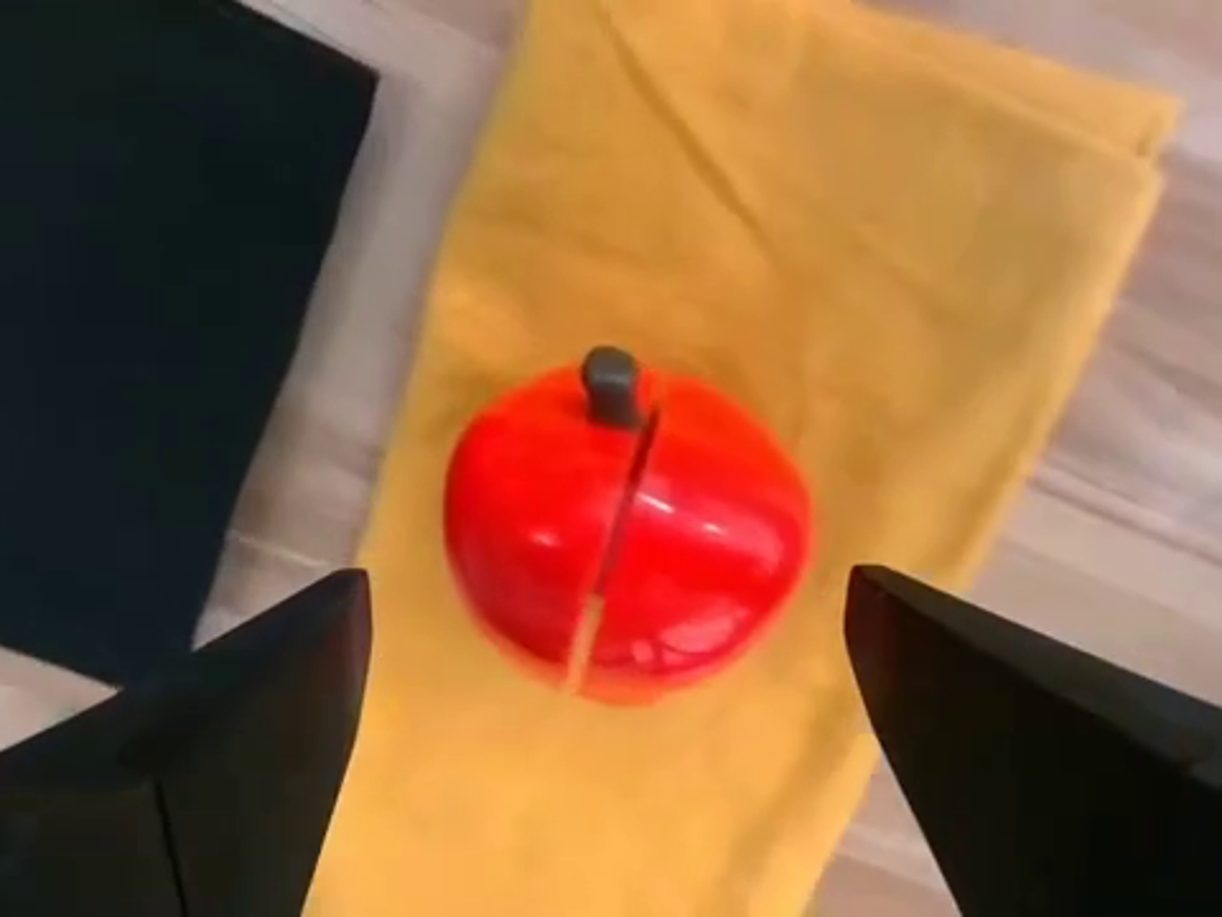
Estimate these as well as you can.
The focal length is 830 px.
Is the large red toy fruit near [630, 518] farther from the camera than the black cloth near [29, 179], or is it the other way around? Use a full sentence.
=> Of the large red toy fruit near [630, 518] and the black cloth near [29, 179], the more remote from the camera is the black cloth.
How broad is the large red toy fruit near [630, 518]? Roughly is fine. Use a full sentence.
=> In reality, the large red toy fruit near [630, 518] is 5 cm wide.
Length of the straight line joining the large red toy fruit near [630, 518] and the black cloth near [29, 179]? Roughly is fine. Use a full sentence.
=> The large red toy fruit near [630, 518] and the black cloth near [29, 179] are 12 cm apart.
